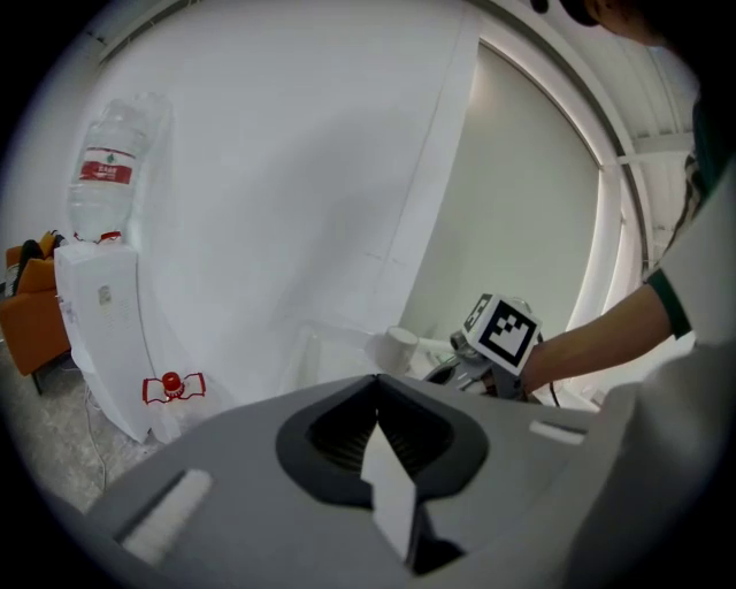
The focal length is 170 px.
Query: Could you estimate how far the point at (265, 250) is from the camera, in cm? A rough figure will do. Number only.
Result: 39
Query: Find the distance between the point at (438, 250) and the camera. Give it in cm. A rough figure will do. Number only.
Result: 60
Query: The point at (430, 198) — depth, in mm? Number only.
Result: 409
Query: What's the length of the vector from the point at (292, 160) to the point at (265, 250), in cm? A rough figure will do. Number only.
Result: 24
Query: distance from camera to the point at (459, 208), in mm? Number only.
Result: 574
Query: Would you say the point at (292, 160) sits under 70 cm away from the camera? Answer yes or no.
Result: Yes
